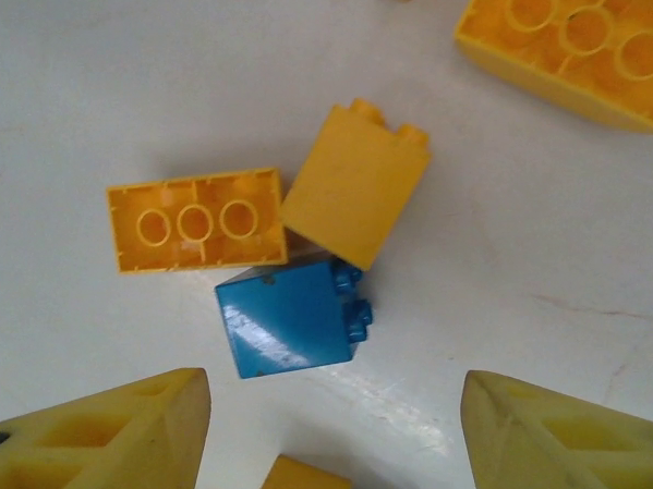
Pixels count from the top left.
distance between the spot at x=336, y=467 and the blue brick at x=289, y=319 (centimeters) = 8
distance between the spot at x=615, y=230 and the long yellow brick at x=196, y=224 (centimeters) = 14
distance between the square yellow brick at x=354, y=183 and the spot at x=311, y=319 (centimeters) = 4
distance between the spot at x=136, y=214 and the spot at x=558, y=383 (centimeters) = 16
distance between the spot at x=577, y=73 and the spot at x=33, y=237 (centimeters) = 22
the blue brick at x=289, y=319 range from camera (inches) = 5
